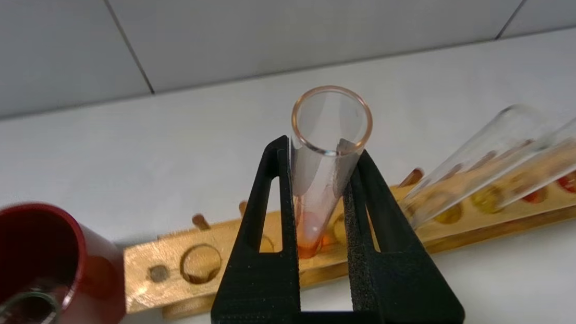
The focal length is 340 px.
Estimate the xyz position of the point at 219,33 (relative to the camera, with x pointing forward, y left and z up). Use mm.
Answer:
(308, 63, 119)

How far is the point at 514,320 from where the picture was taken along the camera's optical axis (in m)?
0.257

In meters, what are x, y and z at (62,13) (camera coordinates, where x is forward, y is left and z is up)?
(0.260, 0.177, 0.117)

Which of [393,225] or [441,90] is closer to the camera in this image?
[393,225]

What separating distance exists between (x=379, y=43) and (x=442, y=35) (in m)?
0.077

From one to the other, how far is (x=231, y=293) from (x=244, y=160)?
0.825 feet

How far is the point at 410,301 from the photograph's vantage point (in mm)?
69

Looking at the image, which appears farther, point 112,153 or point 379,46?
point 379,46

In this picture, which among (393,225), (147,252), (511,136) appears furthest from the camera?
(147,252)

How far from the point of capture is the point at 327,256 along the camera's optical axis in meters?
0.192

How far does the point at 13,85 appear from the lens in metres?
0.309

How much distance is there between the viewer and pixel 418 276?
0.074m

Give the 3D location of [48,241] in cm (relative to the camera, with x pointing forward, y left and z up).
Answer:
(23.6, 17.0, -5.6)

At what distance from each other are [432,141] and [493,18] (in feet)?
0.555

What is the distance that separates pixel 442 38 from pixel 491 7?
0.053m

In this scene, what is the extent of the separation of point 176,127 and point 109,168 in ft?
0.242

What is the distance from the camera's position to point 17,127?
0.339 m

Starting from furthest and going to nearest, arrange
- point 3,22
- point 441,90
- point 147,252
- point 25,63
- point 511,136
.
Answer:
point 441,90 > point 25,63 > point 3,22 > point 147,252 > point 511,136

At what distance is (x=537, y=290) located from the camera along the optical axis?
0.879 ft

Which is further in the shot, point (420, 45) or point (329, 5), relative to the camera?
point (420, 45)

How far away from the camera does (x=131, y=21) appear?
0.279 meters

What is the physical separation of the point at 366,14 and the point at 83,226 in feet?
0.981

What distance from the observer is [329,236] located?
0.197 meters
